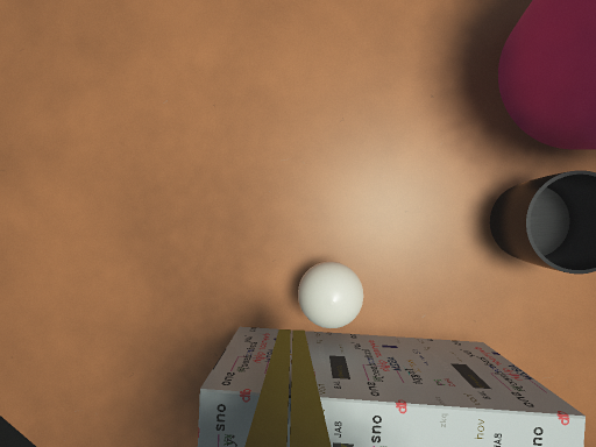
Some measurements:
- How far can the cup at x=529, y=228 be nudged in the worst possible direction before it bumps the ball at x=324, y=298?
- 3.6 inches
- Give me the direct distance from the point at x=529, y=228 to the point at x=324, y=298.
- 4.6 inches
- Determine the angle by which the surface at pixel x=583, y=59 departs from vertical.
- 7 deg
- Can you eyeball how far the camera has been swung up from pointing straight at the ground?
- 2 deg
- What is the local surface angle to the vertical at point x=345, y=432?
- 90 deg
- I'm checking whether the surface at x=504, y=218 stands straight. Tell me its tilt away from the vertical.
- 4 deg
